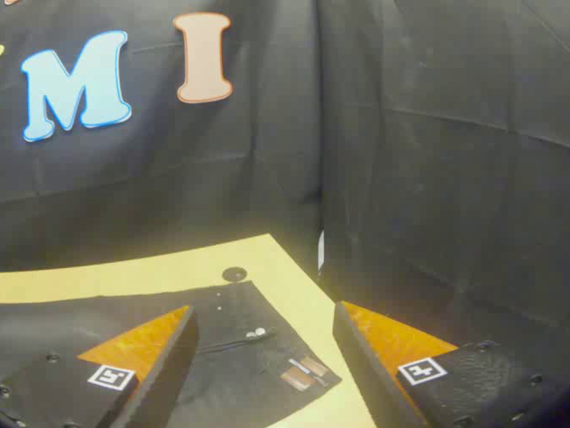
Q1. Find the distance between the light wooden table seen at (119, 271) and the camera.
A) 1526 mm B) 518 mm C) 2619 mm D) 889 mm
A1. B

Q2. Checking: how far is pixel (123, 35) from my camera right now?
A) 236 mm B) 851 mm C) 448 mm D) 1614 mm
A2. C

Q3. Camera-to-small label seen at (306, 371) range?
A) 226 mm B) 766 mm C) 510 mm D) 340 mm
A3. D

Q4. Say which is nearer to the lens: pixel (177, 151) or pixel (383, 365).
A) pixel (383, 365) B) pixel (177, 151)
A4. A

Q5. How far back from the lens is pixel (147, 31)?
A) 472 mm B) 84 mm C) 149 mm D) 265 mm
A5. A

Q6. Distance from camera to pixel (177, 128): does it exceed 820 mm?
A) No B) Yes
A6. A

